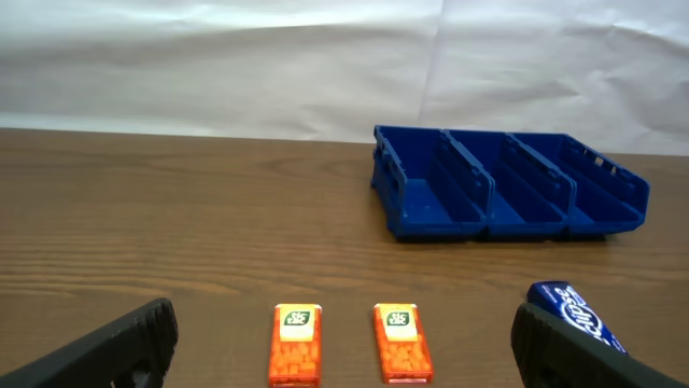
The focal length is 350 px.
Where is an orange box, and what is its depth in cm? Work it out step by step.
Pixel: (403, 348)
Endpoints: (379, 347), (426, 339)
Size in pixels = sqrt((426 - 379)^2 + (347 - 339)^2) = 48 px
Actual size ≈ 3.9 cm
Depth = focal length * actual size / size in pixels = 350 * 3.9 / 48 = 28.4 cm
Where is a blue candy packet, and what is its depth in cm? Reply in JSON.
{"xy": [553, 295], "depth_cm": 31.2}
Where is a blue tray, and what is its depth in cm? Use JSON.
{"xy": [467, 183], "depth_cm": 40.7}
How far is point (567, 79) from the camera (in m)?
0.593
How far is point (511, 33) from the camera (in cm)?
54.4
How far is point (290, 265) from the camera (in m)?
0.353
